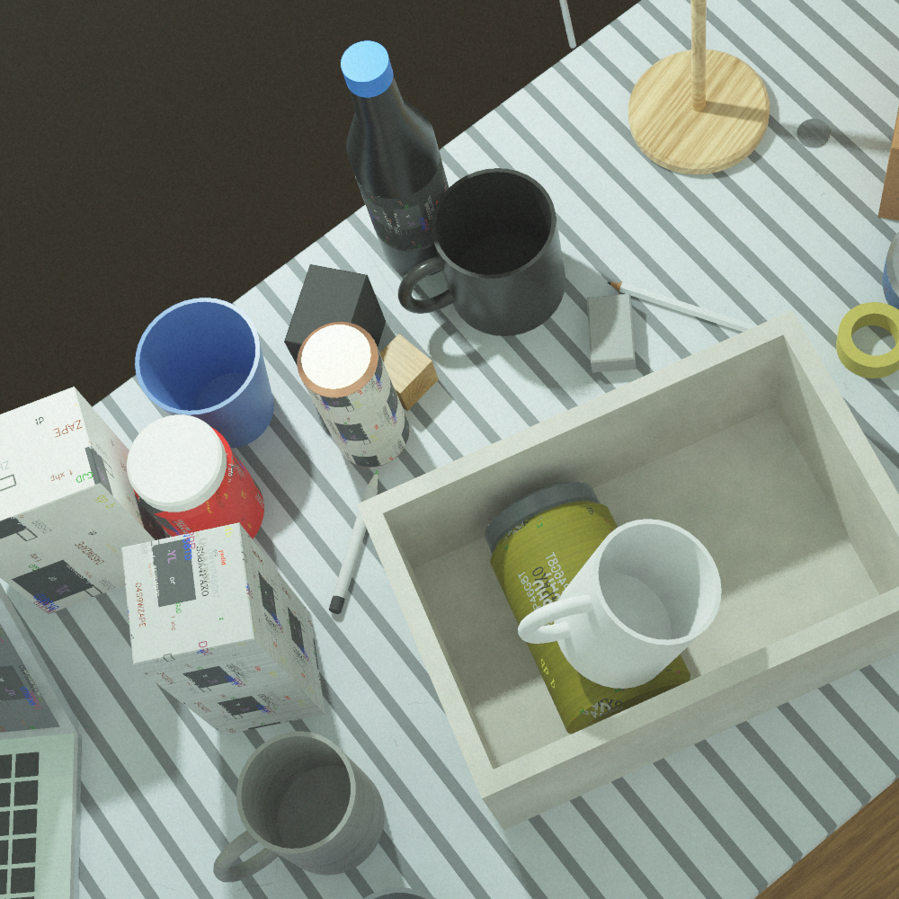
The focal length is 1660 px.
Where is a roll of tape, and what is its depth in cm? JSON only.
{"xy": [858, 358], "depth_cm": 113.3}
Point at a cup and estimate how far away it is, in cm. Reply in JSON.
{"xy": [208, 368], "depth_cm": 119.9}
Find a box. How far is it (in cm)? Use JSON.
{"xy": [66, 502], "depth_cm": 102.1}
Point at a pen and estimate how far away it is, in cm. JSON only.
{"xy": [351, 552], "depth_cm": 114.3}
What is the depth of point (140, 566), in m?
0.959
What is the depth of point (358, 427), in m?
1.101
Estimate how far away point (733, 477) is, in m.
1.131
